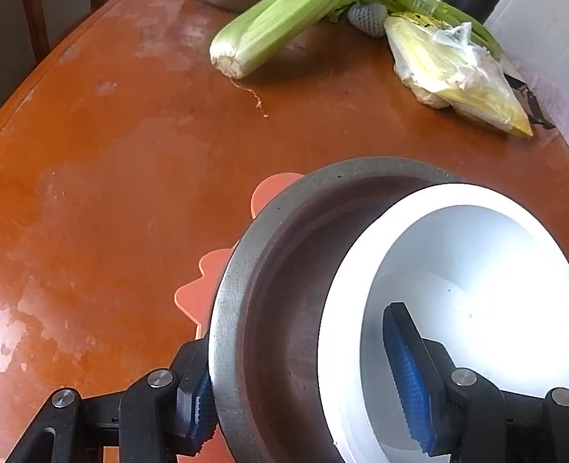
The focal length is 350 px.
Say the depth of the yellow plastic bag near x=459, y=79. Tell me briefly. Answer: Around 30.9 centimetres.
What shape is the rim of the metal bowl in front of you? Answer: The rim of the metal bowl is round.
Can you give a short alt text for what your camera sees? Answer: A gripper is at a white bowl that sits inside a metal bowl on a table, with vegetables and a plastic bag behind.
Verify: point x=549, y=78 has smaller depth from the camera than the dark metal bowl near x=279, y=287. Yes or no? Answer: no
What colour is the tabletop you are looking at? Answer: The tabletop is a reddish-brown colour.
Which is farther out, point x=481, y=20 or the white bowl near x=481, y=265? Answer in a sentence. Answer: Point x=481, y=20, it's more distant.
